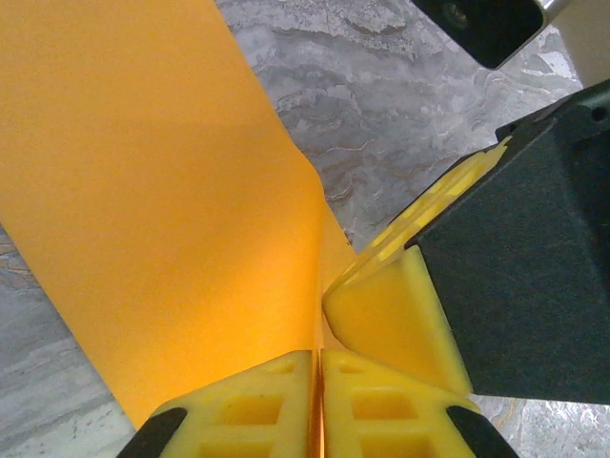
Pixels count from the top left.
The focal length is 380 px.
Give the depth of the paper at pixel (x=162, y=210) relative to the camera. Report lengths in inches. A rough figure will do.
about 5 inches
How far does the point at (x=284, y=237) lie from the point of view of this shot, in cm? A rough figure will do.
about 14 centimeters
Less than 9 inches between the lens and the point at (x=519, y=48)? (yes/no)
yes
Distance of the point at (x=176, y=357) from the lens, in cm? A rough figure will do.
about 12 centimeters
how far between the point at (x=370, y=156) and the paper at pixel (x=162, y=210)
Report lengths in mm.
about 94 millimeters
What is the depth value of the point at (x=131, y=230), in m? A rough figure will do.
about 0.12 meters
